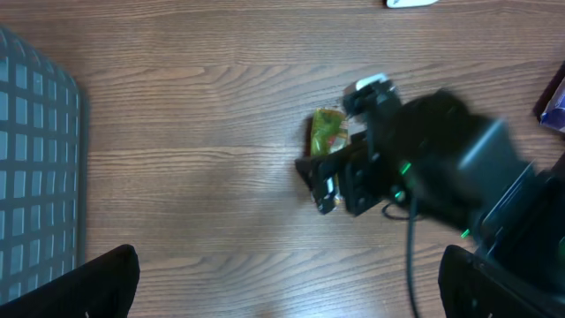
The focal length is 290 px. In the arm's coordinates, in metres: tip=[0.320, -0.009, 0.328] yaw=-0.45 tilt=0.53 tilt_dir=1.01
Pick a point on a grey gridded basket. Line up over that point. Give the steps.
Grey gridded basket: at (44, 105)
Where the gripper would land: (267, 197)
Gap right in the image ≈ -0.261 m
Gap up in the image ≈ 0.112 m
Image right, in the arm's axes = (cos(yaw), sin(yaw)) = (cos(-0.45), sin(-0.45)) = (0.900, -0.435)
Image up, in the arm's axes = (-sin(yaw), cos(yaw)) = (0.435, 0.900)
Move = gap right · image right + gap up · image up = -0.261 · (0.900, -0.435) + 0.112 · (0.435, 0.900) = (-0.186, 0.214) m
New position = tip + move = (0.320, -0.009) + (-0.186, 0.214) = (0.134, 0.205) m
Length of the move = √((-0.186)² + 0.214²) = 0.284 m
Lined up before the move (within 0.02 m)? 0.284 ≥ 0.02, so no
